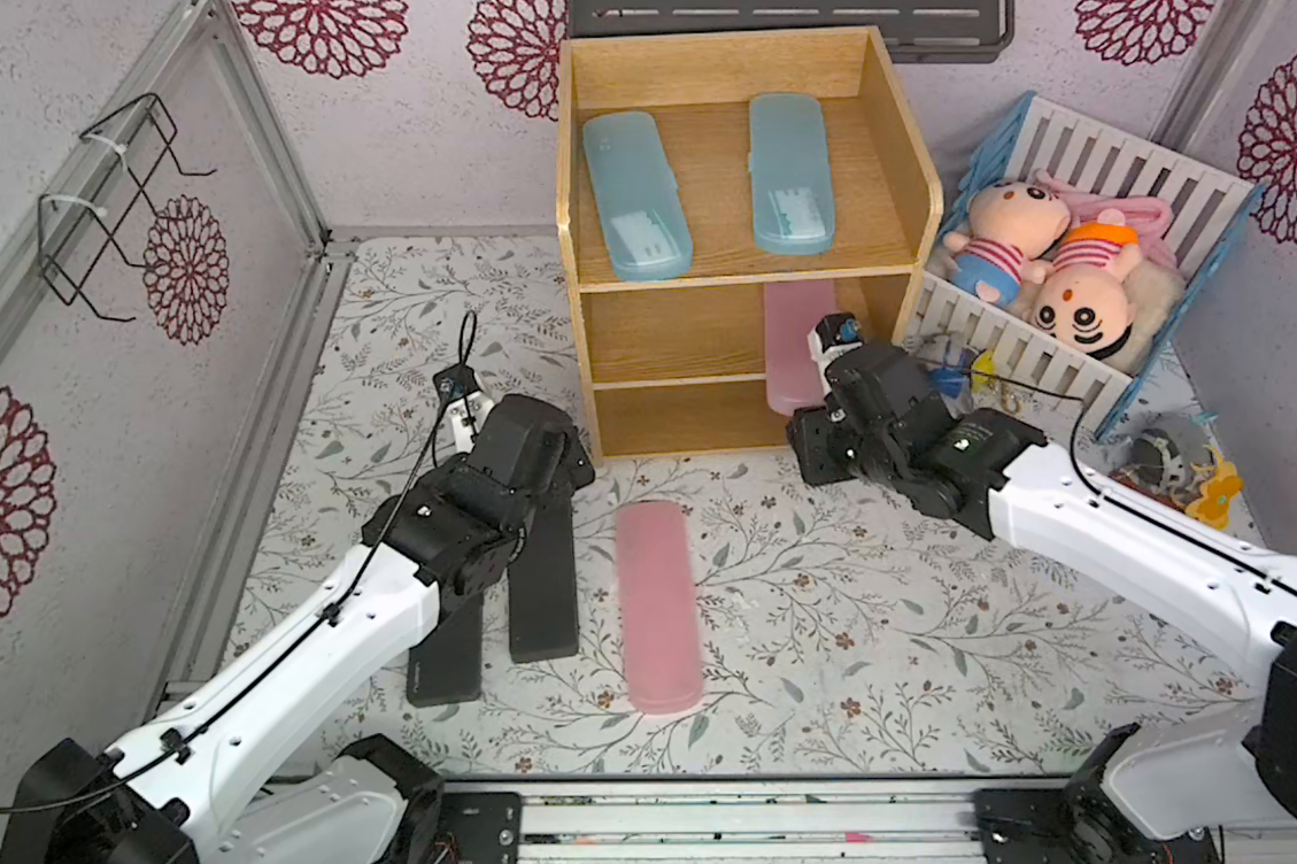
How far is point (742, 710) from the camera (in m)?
0.83
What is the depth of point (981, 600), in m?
0.90
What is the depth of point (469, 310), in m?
1.15
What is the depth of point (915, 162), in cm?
73.8
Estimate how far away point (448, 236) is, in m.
1.24
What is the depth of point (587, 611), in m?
0.89
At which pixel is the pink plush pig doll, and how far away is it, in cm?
(1011, 224), 105.0 cm
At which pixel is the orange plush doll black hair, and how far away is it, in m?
(1083, 301), 0.973 m
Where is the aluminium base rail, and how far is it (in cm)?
(701, 854), 74.9 cm
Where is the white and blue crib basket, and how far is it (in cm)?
(1074, 252), 103.7 cm
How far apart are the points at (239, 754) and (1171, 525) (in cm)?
52.7
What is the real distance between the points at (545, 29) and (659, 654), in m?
0.73
